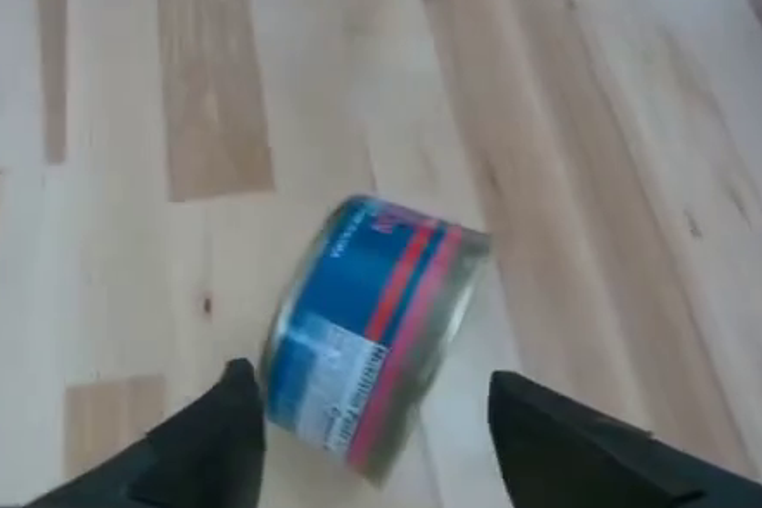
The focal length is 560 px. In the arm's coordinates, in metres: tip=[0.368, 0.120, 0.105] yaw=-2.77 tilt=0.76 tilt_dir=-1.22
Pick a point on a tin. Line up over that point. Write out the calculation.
Tin: at (367, 320)
Where the gripper would land: (371, 428)
Error right in the picture ≈ -0.001 m
Error up in the picture ≈ 0.025 m
Picture right, in the arm's axes = (cos(yaw), sin(yaw)) = (cos(-2.77), sin(-2.77)) = (-0.932, -0.363)
Picture up, in the arm's axes = (-sin(yaw), cos(yaw)) = (0.363, -0.932)
Move = error right × picture right + error up × picture up = -0.001 × (-0.932, -0.363) + 0.025 × (0.363, -0.932) = (0.010, -0.023) m
Goal = tip + move = (0.368, 0.120) + (0.010, -0.023) = (0.378, 0.097) m
Length of the move = √(0.010² + (-0.023)²) = 0.025 m
Lined up to begin with (within 0.02 m)? 0.025 ≥ 0.02, so no
